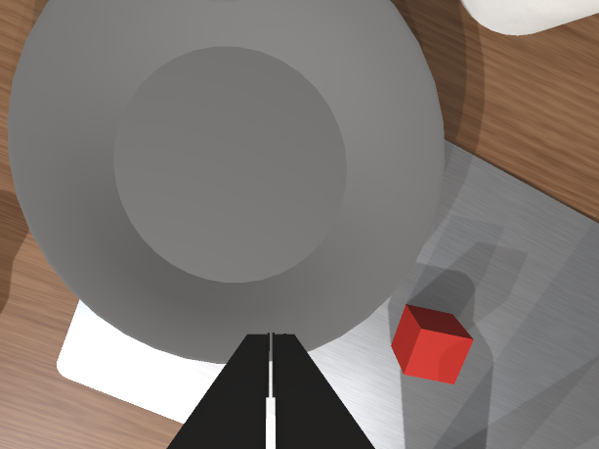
### Give me the in-plane correction for aiming the gripper at the block at (431,344).
Needs 9.5 centimeters to the right and 5.7 centimeters down to point at the block at (431,344).

### What's the distance between the gripper's fingertips and the plate at (226,160)?
13.2 centimeters, roughly.

### I need the approach-axis distance from the fingertips to the point at (185,94).
12.1 centimeters along the approach axis.

### Tell me how to nudge the arm so it's aiming right at the point at (185,94).
About 4.6 centimeters to the left and 8.3 centimeters up.

